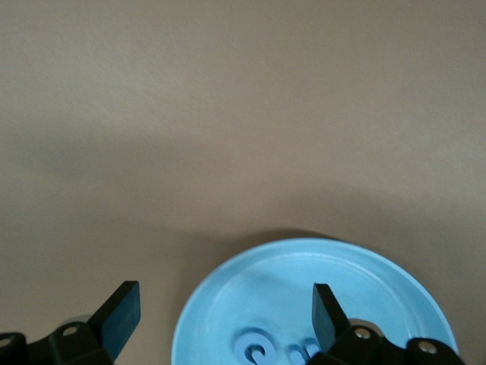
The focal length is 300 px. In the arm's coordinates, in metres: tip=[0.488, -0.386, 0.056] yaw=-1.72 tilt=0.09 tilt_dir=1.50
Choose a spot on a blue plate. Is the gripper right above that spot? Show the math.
Blue plate: at (250, 292)
Going straight down, the gripper lands at: (236, 269)
Offset right in the image ≈ 0.010 m
Offset up in the image ≈ -0.023 m
Image right, in the arm's axes = (cos(yaw), sin(yaw)) = (cos(-1.72), sin(-1.72)) = (-0.149, -0.989)
Image up, in the arm's axes = (-sin(yaw), cos(yaw)) = (0.989, -0.149)
Move = offset right × image right + offset up × image up = 0.010 × (-0.149, -0.989) + (-0.023) × (0.989, -0.149) = (-0.024, -0.006) m
Goal = tip + move = (0.488, -0.386) + (-0.024, -0.006) = (0.464, -0.392) m
Distance to move = √((-0.024)² + (-0.006)²) = 0.025 m
Lined up (within 0.02 m)? 0.025 ≥ 0.02, so no
